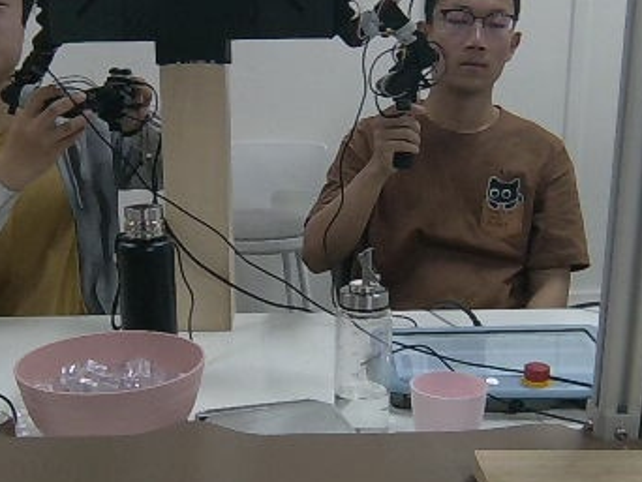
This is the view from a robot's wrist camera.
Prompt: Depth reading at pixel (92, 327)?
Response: 4.3 ft

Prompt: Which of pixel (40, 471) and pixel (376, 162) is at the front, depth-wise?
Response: pixel (40, 471)

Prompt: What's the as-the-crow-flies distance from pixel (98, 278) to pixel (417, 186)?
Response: 2.0 ft

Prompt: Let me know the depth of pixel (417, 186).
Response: 5.4 ft

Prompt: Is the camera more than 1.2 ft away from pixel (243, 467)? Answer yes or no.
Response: yes

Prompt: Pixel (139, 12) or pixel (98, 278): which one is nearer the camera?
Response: pixel (139, 12)

